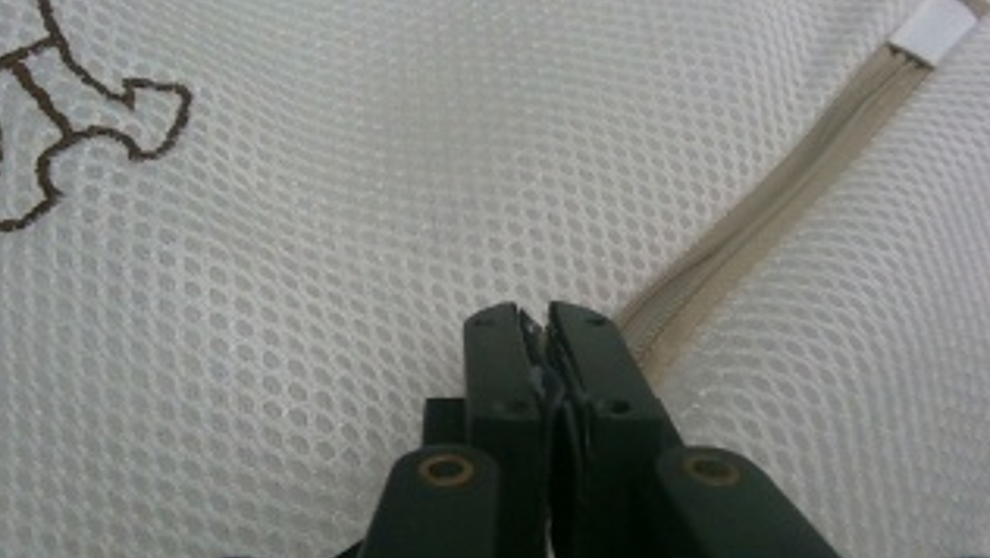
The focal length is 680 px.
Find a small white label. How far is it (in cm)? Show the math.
Position in the image: (944, 20)
Opposite edges: (916, 12), (951, 47)
Size in the image = sqrt((951 - 916)**2 + (47 - 12)**2) = 49 px
True size ~ 1.3 cm
Distance = focal length * true size / size in the image = 680 * 1.3 / 49 = 18.0 cm
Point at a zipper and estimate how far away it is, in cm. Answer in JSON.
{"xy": [659, 321], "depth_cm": 11.1}
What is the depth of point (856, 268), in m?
0.118
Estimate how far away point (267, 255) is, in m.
0.108
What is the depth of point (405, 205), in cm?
13.5
